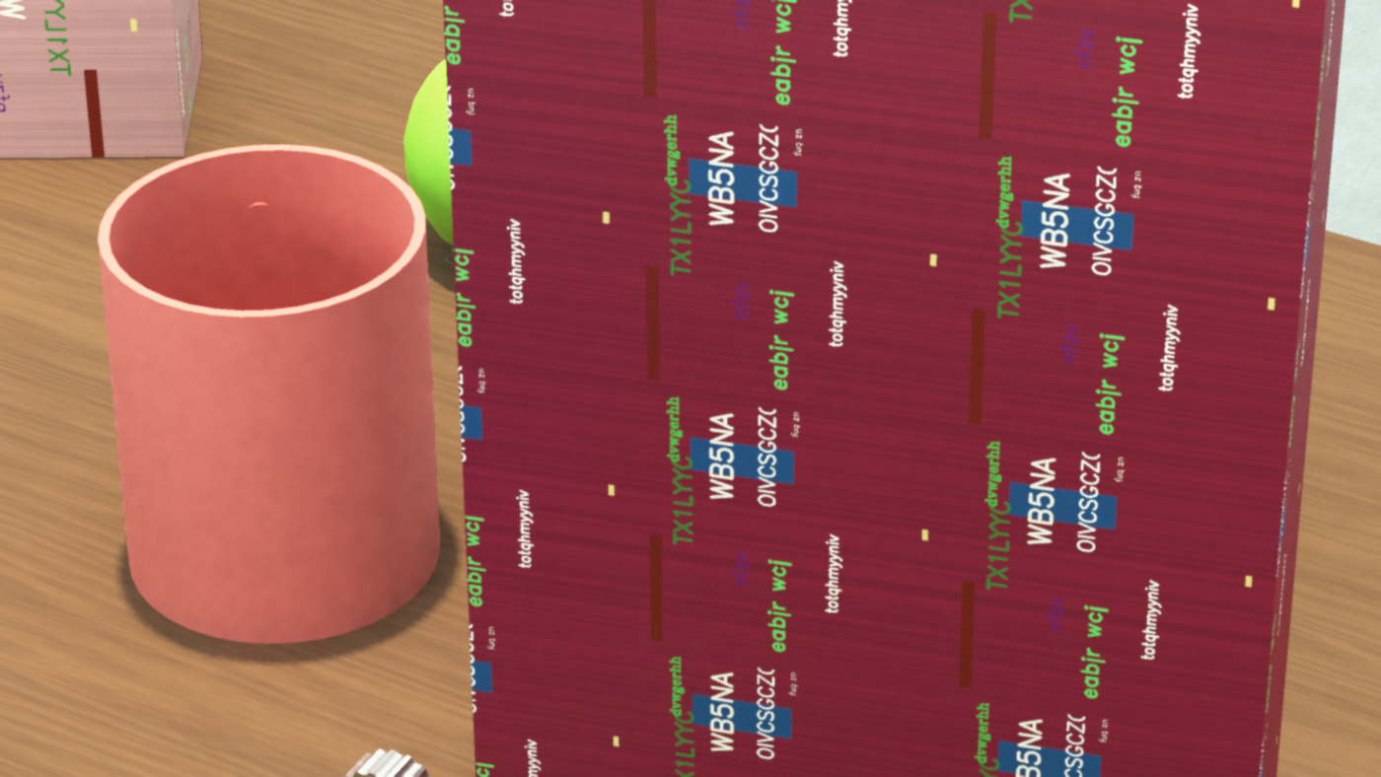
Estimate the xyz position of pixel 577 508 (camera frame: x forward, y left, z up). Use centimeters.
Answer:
(109.1, 2.8, -3.0)

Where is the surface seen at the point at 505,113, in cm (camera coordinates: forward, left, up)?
(103.2, 4.4, 6.5)

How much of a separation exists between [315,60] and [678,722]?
478 mm

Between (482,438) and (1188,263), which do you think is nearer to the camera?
(1188,263)

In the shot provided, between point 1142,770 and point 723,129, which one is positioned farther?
point 1142,770

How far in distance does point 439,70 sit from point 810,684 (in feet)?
1.191

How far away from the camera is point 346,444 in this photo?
4.015 ft

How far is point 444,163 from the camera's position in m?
1.382

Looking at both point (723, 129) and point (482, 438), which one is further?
point (482, 438)

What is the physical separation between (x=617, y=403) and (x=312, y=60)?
494 mm

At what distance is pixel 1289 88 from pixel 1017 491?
0.436 ft

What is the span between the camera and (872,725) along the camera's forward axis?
1.105m

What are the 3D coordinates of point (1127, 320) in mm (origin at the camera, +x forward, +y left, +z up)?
(1020, -102, 16)

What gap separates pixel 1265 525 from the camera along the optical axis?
1.042 metres

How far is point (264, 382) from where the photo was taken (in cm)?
120.4

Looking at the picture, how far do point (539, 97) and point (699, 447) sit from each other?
0.101 m

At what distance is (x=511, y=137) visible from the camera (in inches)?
40.75

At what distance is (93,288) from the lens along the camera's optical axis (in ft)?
4.634

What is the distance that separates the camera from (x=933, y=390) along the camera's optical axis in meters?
1.045

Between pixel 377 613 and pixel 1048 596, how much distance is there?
262mm

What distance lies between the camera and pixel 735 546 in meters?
1.085
